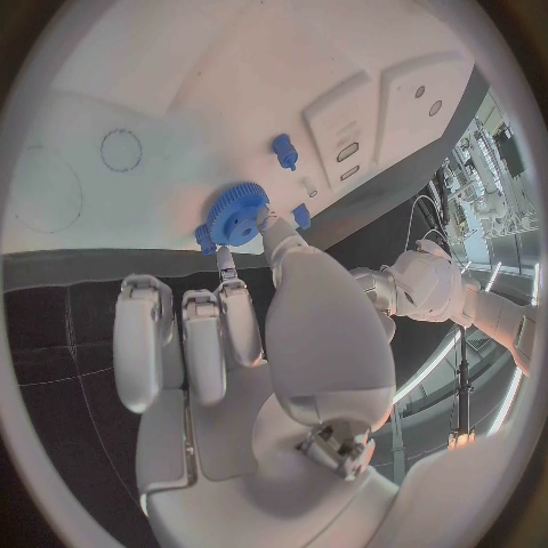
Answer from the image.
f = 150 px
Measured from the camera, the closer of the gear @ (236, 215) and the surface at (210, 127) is the surface at (210, 127).
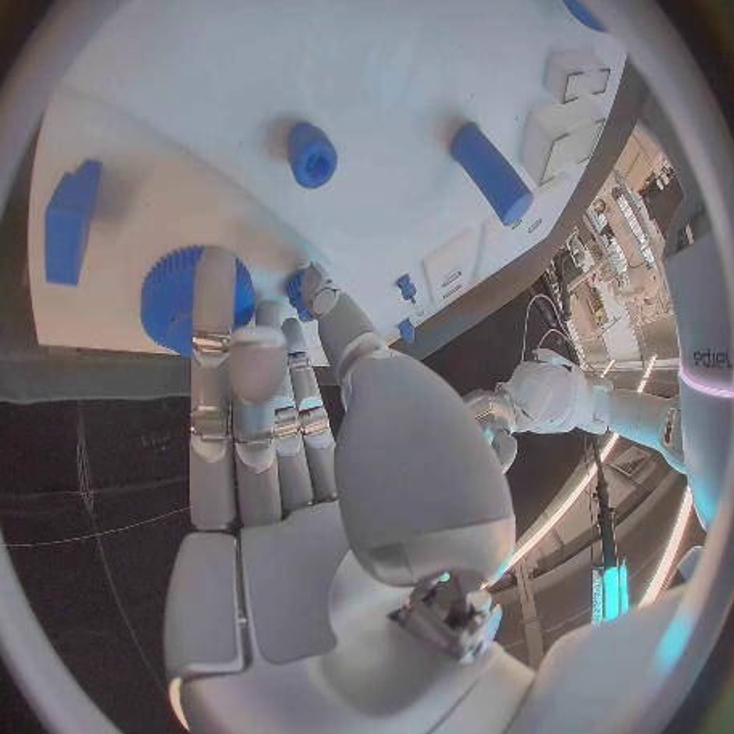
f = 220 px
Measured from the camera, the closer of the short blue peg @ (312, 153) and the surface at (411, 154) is the short blue peg @ (312, 153).
